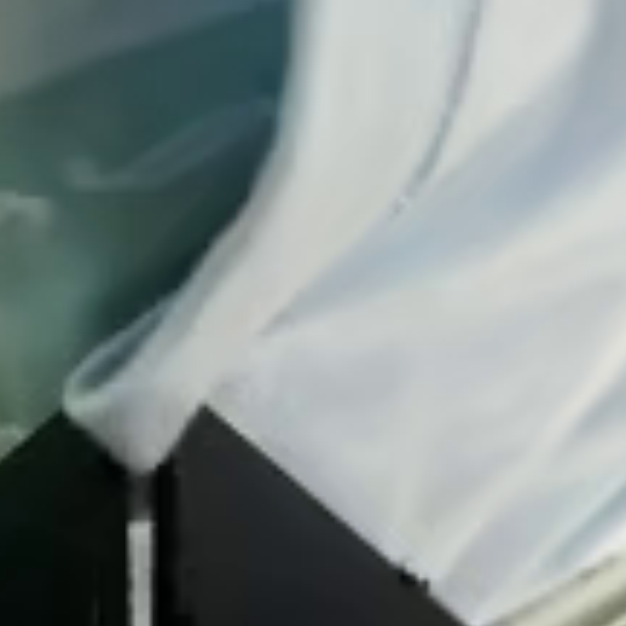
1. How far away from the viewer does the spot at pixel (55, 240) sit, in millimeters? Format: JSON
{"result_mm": 167}
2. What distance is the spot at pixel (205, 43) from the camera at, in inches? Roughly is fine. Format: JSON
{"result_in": 6}
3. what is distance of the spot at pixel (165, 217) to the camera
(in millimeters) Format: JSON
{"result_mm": 176}
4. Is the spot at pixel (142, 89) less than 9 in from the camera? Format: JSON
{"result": true}
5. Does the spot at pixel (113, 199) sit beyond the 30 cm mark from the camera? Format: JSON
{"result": false}
